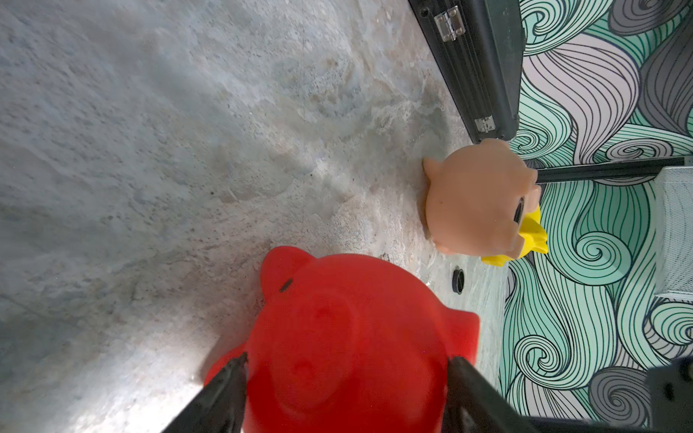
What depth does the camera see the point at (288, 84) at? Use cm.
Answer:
16.6
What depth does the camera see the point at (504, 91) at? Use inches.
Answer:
13.9
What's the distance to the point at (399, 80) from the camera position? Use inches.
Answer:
10.6
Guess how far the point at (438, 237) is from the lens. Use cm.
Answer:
29.8
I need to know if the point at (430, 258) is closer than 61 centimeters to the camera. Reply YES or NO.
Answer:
YES
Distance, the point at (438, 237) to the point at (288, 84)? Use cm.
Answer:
22.1
